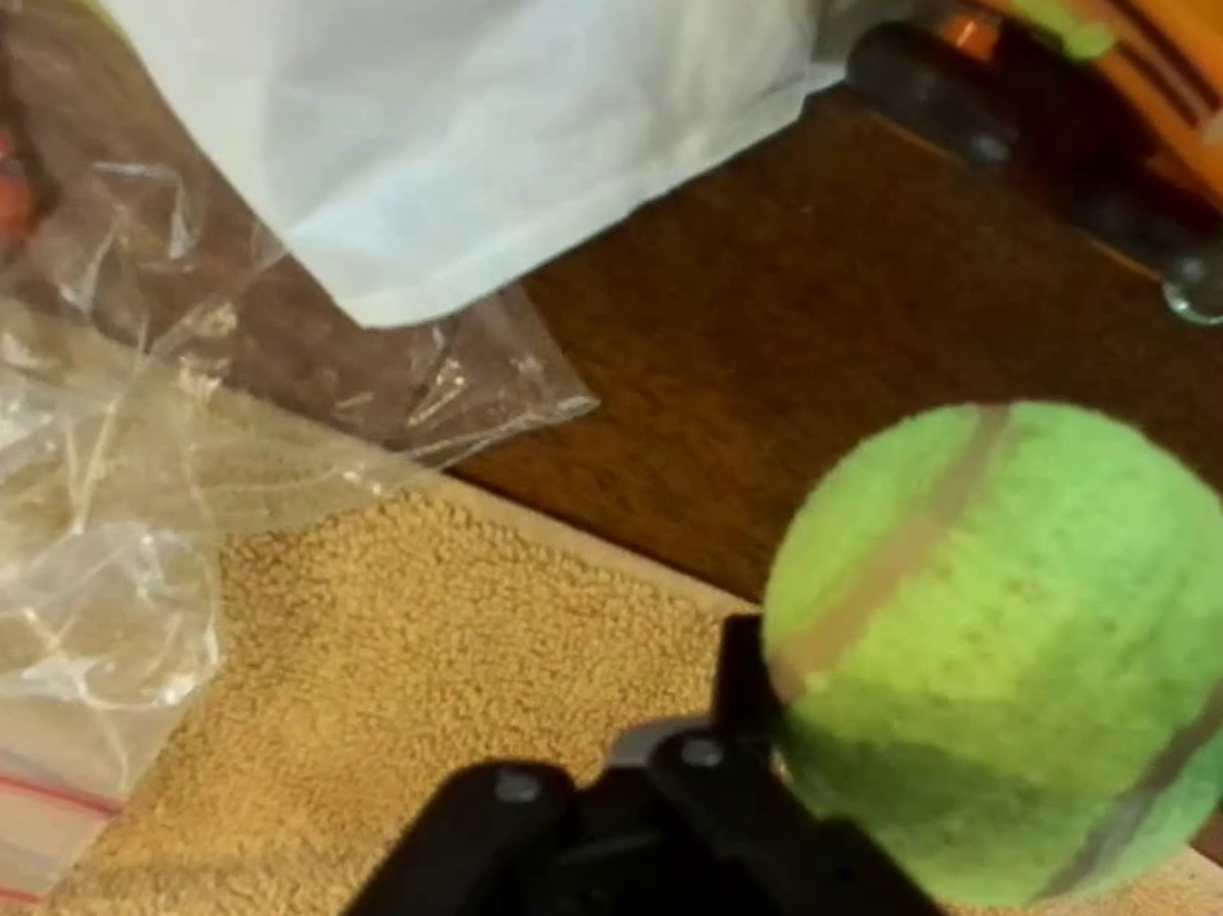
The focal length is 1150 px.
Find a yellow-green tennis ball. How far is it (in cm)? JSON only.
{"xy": [1016, 646], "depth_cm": 12.1}
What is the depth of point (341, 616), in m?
0.211
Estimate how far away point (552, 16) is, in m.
0.150
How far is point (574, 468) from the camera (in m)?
0.212
